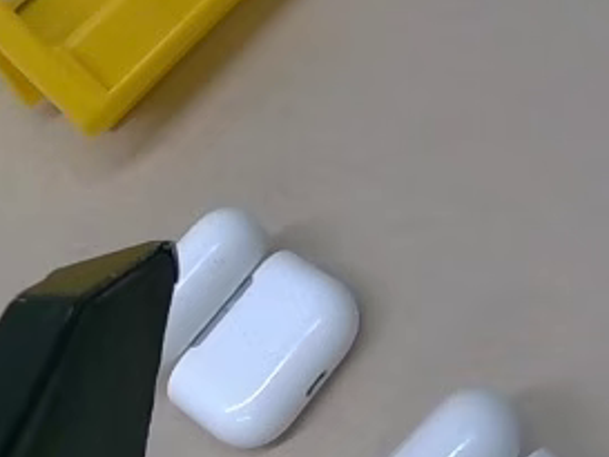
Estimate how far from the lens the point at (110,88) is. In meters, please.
0.276m.
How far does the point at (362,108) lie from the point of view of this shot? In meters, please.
0.275m.
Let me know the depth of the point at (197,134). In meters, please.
0.293m.
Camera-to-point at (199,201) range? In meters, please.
0.276m.
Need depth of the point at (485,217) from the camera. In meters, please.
0.236m.
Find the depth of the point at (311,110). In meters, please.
0.282m.
